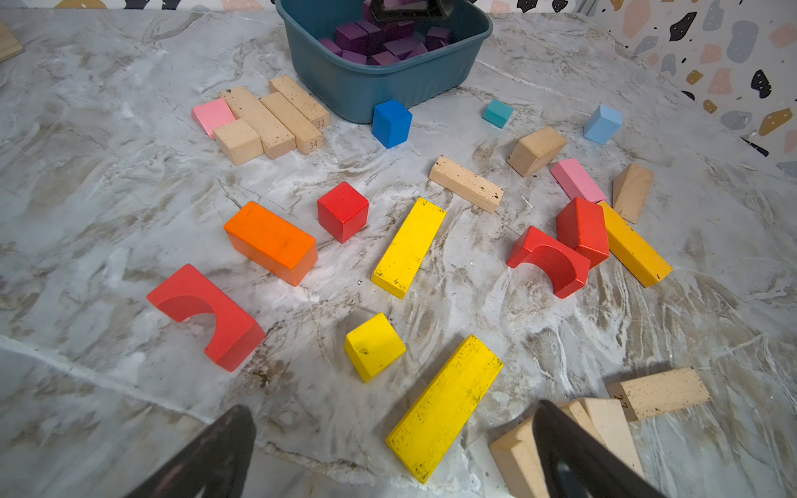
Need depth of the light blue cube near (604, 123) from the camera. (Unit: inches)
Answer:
Maybe 14 inches.
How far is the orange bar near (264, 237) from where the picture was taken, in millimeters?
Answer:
Maybe 190 millimeters.
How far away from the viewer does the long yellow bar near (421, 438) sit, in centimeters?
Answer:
Depth: 16 centimeters.
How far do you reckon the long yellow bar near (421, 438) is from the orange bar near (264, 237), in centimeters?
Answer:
Best guess: 16 centimeters.
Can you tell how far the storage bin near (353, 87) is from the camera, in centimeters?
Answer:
Around 26 centimeters.
